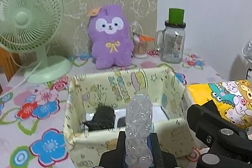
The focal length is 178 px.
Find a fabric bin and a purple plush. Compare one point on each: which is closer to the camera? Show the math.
Fabric bin: pixel (98, 147), depth ≈ 21.5 cm
Purple plush: pixel (110, 39), depth ≈ 53.3 cm
Comparison: 21.5 < 53.3
Closer: fabric bin
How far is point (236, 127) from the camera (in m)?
0.086
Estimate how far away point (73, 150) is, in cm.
20.8
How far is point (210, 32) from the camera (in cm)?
71.8
